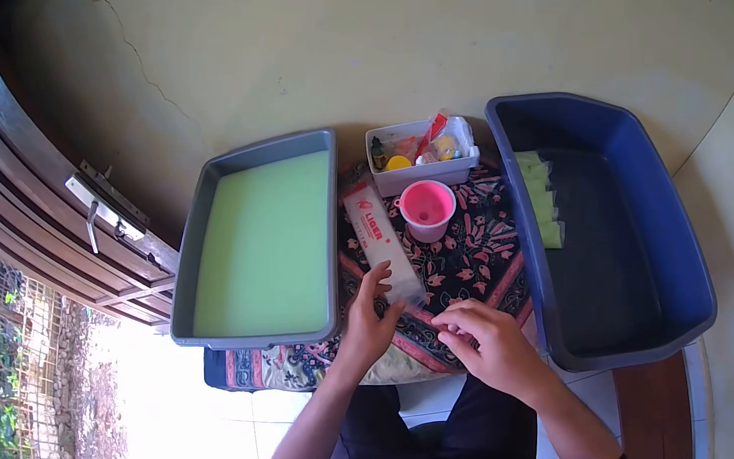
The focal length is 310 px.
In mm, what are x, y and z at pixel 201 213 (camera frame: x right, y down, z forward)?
(-330, -39, 551)

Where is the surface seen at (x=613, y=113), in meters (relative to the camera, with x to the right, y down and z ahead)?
(0.506, -0.270, 0.467)

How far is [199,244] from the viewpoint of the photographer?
0.537 meters

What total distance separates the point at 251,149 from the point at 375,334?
1.421 feet

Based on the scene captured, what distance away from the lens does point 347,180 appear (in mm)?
651

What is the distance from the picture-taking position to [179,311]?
448 millimetres

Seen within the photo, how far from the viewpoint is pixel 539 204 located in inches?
20.57

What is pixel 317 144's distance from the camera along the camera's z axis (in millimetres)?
560

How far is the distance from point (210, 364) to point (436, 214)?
20.12 inches

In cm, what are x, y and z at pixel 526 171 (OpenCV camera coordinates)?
(31.8, -12.6, 56.1)

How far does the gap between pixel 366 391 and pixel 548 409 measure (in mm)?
358

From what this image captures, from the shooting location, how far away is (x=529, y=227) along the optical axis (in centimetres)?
37.5

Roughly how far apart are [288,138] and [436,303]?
15.85 inches

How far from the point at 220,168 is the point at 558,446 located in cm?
76.1

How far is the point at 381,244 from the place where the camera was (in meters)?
0.544

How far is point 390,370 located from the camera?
453 mm

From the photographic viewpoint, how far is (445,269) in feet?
1.698
